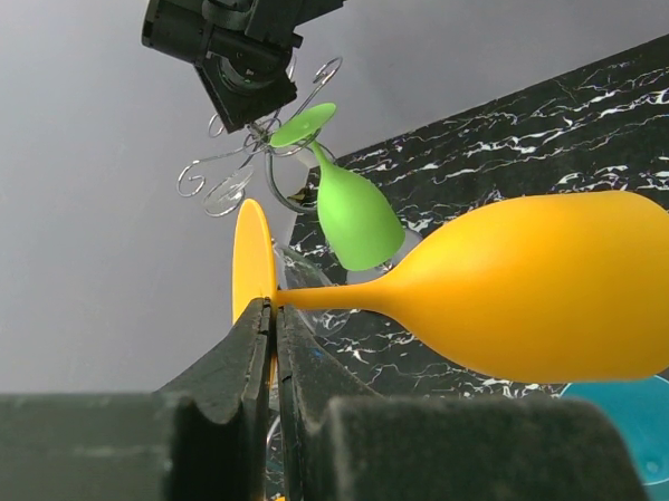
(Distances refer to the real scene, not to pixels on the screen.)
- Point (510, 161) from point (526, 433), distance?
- 0.786 meters
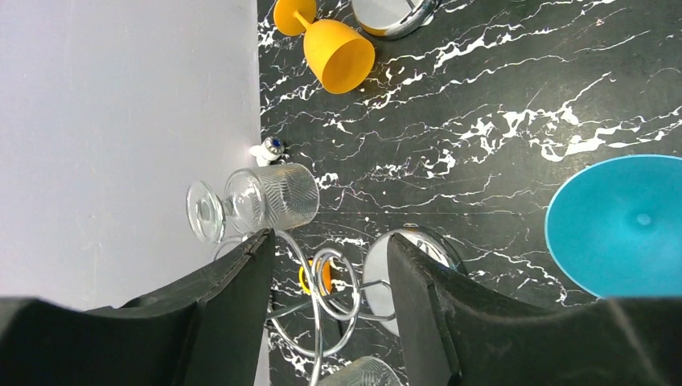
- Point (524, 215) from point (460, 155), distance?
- 0.098 meters
